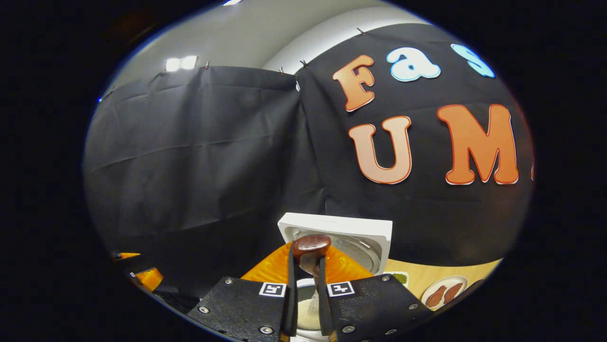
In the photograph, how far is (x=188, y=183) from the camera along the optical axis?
50.9cm

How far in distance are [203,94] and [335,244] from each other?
95.1 cm

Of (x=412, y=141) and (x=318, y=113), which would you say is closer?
(x=412, y=141)

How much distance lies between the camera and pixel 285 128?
2.958 feet

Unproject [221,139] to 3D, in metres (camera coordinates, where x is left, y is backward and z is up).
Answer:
(0.408, -0.643, 0.190)

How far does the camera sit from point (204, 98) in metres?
0.58

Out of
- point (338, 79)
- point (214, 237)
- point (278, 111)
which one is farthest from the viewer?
point (278, 111)

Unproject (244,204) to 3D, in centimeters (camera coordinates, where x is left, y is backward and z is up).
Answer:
(29.0, -67.1, -16.7)

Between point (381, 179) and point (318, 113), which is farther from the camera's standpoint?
point (318, 113)

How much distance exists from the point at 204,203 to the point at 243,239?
28.0 centimetres

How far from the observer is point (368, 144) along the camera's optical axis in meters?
0.67

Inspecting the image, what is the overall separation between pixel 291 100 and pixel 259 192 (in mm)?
766

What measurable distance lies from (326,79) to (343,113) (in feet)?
1.06

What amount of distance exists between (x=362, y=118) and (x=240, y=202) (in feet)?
2.45

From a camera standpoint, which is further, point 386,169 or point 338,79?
point 338,79

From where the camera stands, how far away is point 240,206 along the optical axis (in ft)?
2.15

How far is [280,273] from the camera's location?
0.08 metres

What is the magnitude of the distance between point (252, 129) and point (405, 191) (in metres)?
0.83

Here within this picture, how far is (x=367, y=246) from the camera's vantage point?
0.716 ft

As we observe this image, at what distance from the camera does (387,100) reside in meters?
0.52

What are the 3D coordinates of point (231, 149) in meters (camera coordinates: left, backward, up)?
(0.360, -0.668, 0.134)

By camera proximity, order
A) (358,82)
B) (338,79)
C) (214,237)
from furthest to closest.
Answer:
(338,79) > (358,82) > (214,237)

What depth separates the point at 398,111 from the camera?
496 mm
